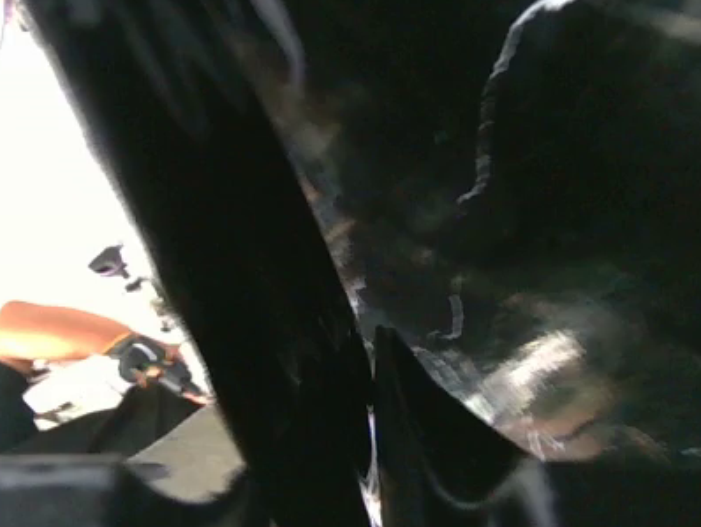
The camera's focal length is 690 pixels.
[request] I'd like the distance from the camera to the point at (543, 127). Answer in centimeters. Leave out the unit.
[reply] 7.2
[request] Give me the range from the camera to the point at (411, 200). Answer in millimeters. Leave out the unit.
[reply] 120
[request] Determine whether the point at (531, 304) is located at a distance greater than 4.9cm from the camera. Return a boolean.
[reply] true
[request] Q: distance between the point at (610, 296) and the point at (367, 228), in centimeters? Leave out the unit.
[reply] 8.2
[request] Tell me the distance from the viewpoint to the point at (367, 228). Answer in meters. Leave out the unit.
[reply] 0.159
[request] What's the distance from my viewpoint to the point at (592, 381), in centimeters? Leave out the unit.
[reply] 10.4
